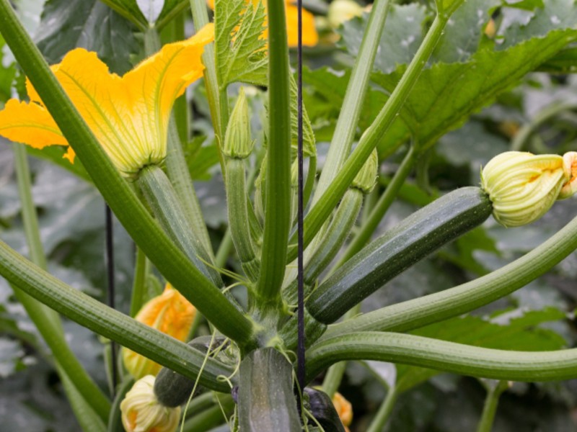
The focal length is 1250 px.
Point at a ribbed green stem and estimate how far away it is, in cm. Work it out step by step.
Position in the image: (45, 312)
Opposite edges: (14, 144), (101, 418)
Size in the image = √((101 - 14)² + (418 - 144)²) = 287 px
Actual size ≈ 27.9 cm
Depth = focal length · actual size / size in the image = 1250 · 27.9 / 287 = 121.5 cm
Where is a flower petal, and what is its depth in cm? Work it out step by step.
Position in the image: (163, 87)
Opposite edges: (138, 143), (209, 24)
Size in the image = √((209 - 138)² + (143 - 24)²) = 139 px
Actual size ≈ 10.9 cm
Depth = focal length · actual size / size in the image = 1250 · 10.9 / 139 = 98.0 cm
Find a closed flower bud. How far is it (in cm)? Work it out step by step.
Position in the image: (163, 321)
Opposite edges: (131, 374), (181, 294)
Size in the image = √((181 - 131)² + (374 - 294)²) = 94 px
Actual size ≈ 8.5 cm
Depth = focal length · actual size / size in the image = 1250 · 8.5 / 94 = 113.0 cm
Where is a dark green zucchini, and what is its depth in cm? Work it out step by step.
Position in the image: (399, 251)
Opposite edges: (309, 312), (484, 192)
Size in the image = √((484 - 309)² + (312 - 192)²) = 212 px
Actual size ≈ 16.4 cm
Depth = focal length · actual size / size in the image = 1250 · 16.4 / 212 = 96.7 cm
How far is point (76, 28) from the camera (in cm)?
123.1
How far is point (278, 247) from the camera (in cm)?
91.0
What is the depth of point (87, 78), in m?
0.971
